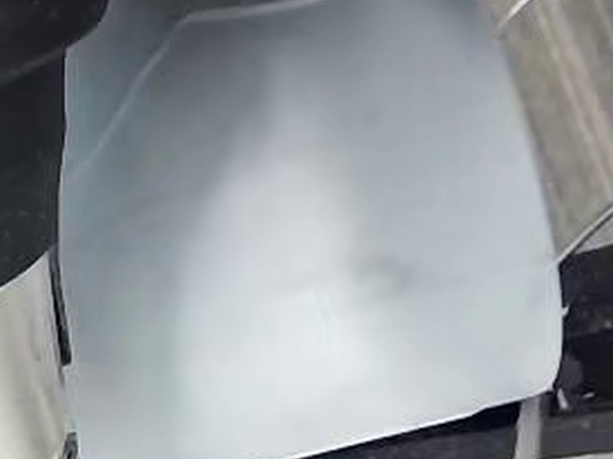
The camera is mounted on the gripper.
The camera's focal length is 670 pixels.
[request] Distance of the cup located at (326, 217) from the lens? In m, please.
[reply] 0.096m
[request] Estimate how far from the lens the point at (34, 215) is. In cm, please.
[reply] 6.3cm
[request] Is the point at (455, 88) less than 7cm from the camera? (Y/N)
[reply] N
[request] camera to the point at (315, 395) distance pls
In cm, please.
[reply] 10.3cm
